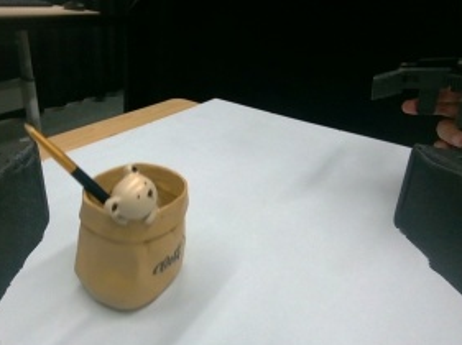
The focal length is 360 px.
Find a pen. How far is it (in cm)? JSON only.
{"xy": [92, 188], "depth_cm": 24.0}
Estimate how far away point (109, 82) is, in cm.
292.8
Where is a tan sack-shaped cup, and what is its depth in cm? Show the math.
Pixel: (129, 262)
Endpoints: (79, 232), (184, 240)
Size in the image = sqrt((184 - 79)^2 + (240 - 232)^2) = 105 px
Physical size: about 7.3 cm
Distance = focal length * physical size / size in the image = 360 * 7.3 / 105 = 25.0 cm
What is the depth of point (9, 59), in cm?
194.5
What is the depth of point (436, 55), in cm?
82.3
